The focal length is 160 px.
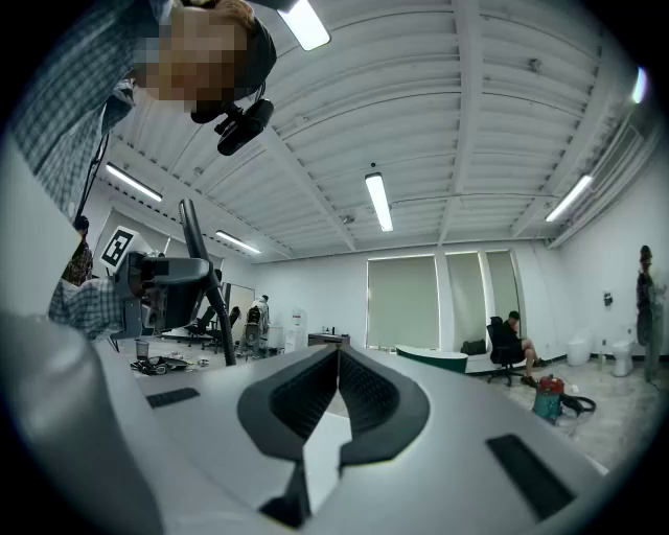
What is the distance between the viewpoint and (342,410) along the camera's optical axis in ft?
5.027

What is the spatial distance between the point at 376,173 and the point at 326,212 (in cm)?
106.1

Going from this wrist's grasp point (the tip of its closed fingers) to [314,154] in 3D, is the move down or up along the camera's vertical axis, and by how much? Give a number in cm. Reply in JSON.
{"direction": "up", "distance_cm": 141.7}

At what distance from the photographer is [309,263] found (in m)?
4.241

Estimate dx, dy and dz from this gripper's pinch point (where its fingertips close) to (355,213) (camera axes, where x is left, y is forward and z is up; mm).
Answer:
(-284, 2212, 852)

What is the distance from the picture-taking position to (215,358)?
90.14 inches

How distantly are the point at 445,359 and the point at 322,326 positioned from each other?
2.612 metres

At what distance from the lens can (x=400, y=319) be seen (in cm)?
310.0

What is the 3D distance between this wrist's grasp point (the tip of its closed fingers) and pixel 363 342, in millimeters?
3493

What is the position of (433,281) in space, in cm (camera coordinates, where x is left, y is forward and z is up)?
(-207.1, 308.7, -34.3)

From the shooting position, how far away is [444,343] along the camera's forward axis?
257.8cm

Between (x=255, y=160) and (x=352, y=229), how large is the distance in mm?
2149

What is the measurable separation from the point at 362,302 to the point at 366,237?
146.6cm

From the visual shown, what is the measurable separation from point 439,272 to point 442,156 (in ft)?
7.775

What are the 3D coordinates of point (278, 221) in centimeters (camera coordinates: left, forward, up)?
(119.5, 298.6, 90.6)

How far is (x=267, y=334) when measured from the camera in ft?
11.411

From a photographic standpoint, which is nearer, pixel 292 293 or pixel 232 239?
pixel 232 239

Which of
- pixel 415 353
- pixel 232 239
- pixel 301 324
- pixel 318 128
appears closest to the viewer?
pixel 318 128

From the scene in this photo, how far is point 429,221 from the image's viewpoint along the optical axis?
2683 mm

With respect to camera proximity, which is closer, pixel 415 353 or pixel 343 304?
pixel 415 353

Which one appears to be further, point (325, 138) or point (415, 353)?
point (415, 353)

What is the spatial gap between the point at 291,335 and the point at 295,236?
7.767ft

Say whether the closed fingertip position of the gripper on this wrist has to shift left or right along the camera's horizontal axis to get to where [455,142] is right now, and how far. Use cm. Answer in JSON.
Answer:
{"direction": "right", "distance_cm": 132.8}

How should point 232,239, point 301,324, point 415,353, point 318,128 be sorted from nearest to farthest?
point 318,128 < point 415,353 < point 232,239 < point 301,324

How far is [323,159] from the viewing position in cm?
173.3

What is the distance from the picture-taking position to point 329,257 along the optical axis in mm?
4090

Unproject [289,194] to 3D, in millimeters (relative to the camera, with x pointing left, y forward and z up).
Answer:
(777, 2312, 1132)
